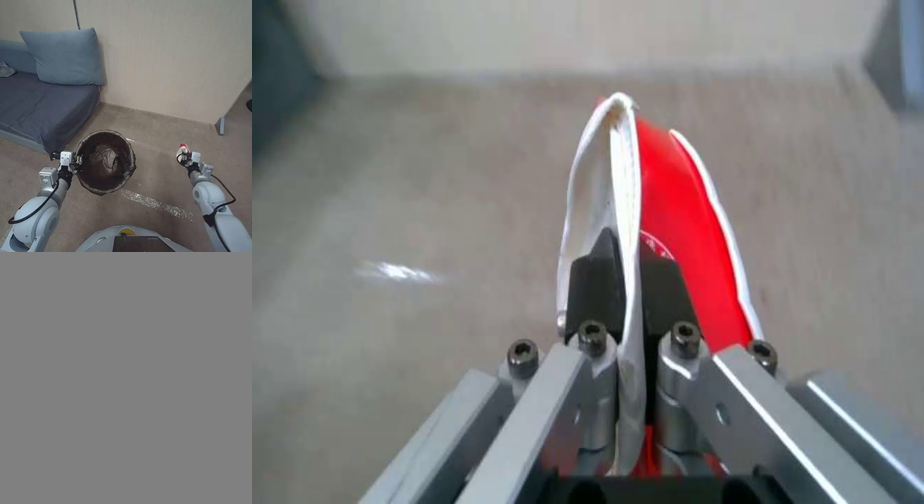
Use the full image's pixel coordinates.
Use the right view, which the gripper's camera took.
Q1. From the camera's viewpoint, is the spot at 806,121 closer in than the spot at 819,33? (yes/no)
A1. Yes

Q2. Quick check: how far is the spot at 690,81 from the spot at 843,350? Round it. Spell it out.
A2. Thirty-six centimetres

Q3. The spot at 341,121 — depth? Round it. Spell it out.
A3. Sixty-two centimetres

Q4. depth of the spot at 843,350
Round it. Spell it out.
A4. Thirty-one centimetres

Q5. I want to know how far the spot at 806,121 is from the spot at 341,121. Round it. Spell it out.
A5. Seventy-six centimetres

Q6. How far does the spot at 690,81 lie from the point of view of this shot? Round it. Spell it out.
A6. Fifty-four centimetres

Q7. Distance of the spot at 308,147 from the lens? Round it. Spell it out.
A7. Fifty-nine centimetres

